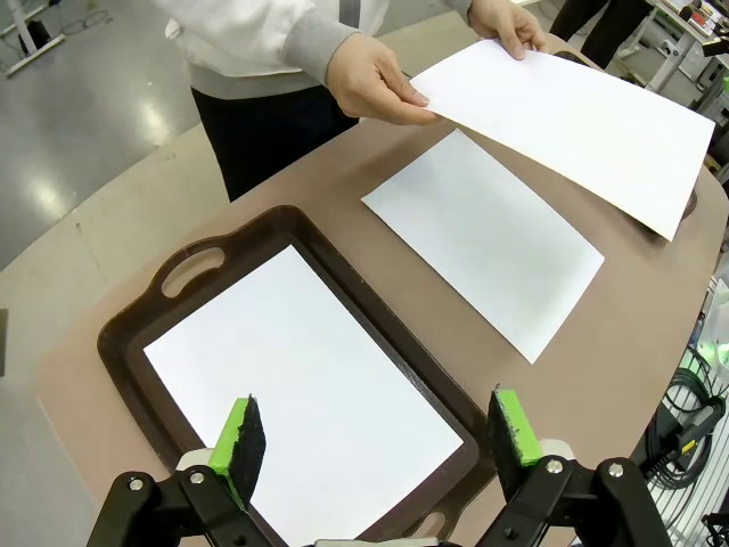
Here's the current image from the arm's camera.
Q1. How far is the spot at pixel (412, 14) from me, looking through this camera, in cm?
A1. 219.4 cm.

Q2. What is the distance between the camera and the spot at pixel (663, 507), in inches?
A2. 20.1 in.

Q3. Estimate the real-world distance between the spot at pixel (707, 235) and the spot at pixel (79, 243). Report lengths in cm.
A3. 197.9 cm.

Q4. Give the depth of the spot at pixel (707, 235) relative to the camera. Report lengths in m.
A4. 0.594 m.

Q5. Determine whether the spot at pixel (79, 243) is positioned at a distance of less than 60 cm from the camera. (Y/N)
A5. N.

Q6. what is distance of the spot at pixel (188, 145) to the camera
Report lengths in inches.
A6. 64.0 in.

